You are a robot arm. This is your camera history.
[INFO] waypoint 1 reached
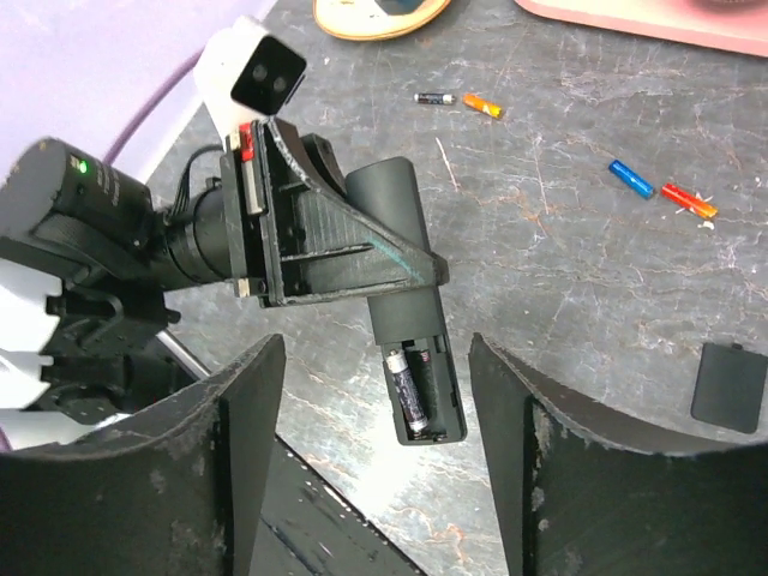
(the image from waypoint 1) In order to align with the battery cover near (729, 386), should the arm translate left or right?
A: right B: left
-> A
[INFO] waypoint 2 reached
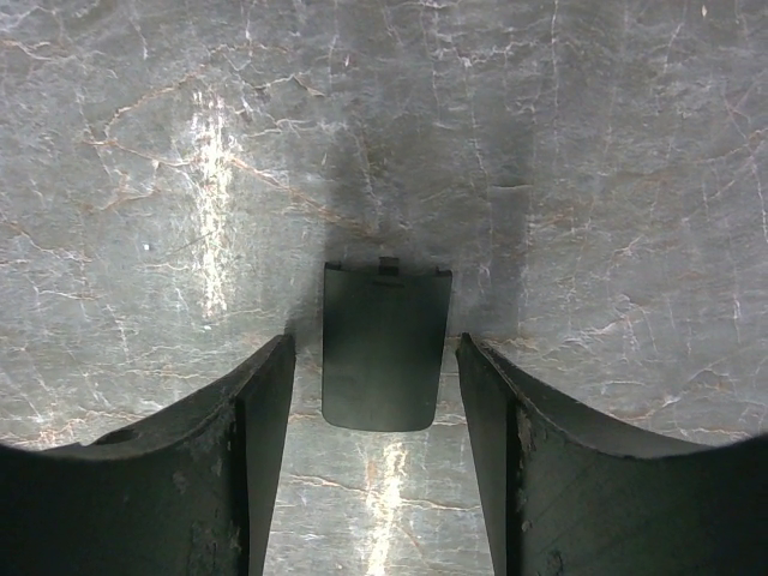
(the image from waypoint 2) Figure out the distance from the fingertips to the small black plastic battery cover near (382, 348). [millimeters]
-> 4 mm
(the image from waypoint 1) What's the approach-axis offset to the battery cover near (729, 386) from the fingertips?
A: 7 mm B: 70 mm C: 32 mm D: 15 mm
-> B
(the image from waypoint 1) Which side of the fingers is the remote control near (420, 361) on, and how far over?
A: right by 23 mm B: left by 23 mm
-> A
